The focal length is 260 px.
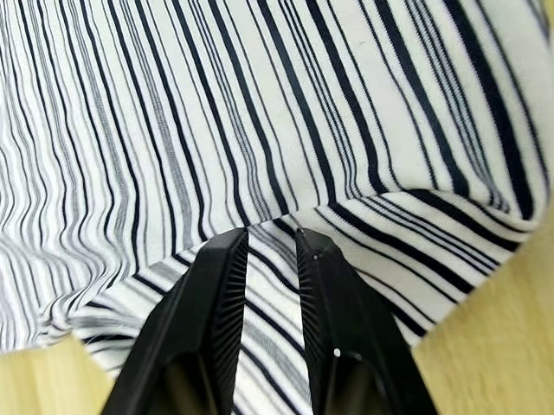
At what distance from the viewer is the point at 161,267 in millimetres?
136

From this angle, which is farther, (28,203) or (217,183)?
(28,203)

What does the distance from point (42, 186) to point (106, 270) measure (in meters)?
0.07

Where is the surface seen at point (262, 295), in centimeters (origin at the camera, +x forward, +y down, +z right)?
(11.8, 3.3, -0.7)

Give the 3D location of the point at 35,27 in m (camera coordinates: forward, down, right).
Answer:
(0.166, -0.128, -0.160)

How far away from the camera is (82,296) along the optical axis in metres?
0.15

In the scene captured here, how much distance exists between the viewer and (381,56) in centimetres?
9.6

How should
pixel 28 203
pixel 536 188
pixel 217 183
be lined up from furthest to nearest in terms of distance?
pixel 28 203 → pixel 217 183 → pixel 536 188

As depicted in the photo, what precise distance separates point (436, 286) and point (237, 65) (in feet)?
0.40

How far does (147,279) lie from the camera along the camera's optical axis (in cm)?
13.9

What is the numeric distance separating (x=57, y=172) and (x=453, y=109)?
207 millimetres

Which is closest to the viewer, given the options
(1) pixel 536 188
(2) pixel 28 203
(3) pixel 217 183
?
(1) pixel 536 188

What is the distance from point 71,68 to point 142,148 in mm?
75

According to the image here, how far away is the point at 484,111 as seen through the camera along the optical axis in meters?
0.09

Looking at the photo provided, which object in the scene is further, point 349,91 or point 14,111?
point 14,111

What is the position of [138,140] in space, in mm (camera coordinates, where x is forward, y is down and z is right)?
(137, -43, -74)

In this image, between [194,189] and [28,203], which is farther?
[28,203]

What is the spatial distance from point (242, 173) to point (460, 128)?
8.4 centimetres

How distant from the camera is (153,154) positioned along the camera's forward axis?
0.13m

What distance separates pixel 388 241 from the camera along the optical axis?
9.6 centimetres

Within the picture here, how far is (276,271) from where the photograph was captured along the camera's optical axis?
4.56 inches

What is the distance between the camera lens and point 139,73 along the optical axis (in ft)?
0.45

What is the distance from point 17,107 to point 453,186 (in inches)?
10.15
